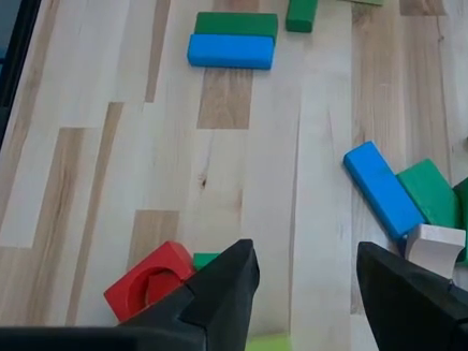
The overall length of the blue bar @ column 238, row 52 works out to 77 millimeters.
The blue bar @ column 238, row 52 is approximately 28 millimeters in width.
